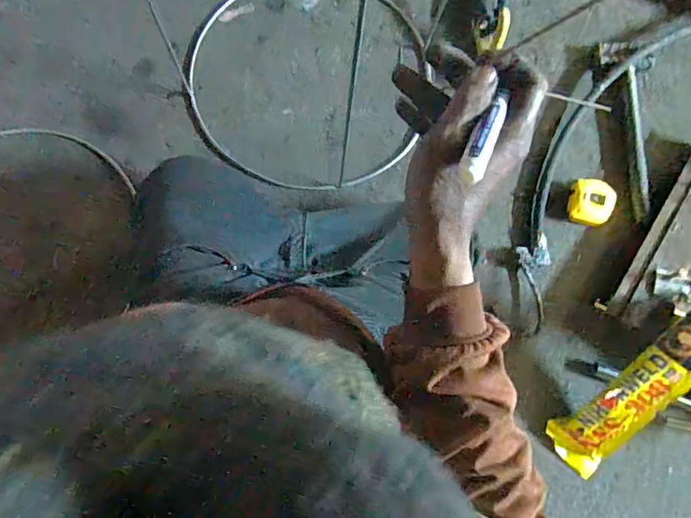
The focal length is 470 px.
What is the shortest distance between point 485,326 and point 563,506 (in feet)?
1.80

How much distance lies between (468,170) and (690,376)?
22.93 inches

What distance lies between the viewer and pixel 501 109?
314 millimetres

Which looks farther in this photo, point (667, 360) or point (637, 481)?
point (637, 481)

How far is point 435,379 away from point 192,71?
2.362ft

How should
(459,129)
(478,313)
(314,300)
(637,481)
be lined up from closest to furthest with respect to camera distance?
(459,129) → (478,313) → (314,300) → (637,481)

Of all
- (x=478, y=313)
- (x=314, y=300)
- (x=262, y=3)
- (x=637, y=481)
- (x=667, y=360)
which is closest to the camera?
(x=478, y=313)

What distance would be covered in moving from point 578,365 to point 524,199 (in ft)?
0.93

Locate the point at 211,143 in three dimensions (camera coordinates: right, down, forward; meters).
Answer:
(-0.229, -0.196, 0.803)

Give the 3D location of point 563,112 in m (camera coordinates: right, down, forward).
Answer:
(0.372, -0.249, 0.842)

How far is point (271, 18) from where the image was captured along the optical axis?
866 mm

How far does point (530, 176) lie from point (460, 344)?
0.60 metres

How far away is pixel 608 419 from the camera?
697 mm

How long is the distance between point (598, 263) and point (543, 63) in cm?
37.4

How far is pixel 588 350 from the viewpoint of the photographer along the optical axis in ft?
2.52

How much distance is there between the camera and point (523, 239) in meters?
0.80

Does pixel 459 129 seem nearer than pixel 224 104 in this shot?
Yes

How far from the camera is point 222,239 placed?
554 mm

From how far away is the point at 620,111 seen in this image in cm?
84.7

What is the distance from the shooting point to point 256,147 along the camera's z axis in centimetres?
81.5

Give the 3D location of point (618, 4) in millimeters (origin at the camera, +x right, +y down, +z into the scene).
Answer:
(480, -447, 879)

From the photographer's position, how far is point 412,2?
875 millimetres

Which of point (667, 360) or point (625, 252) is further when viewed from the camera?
point (625, 252)
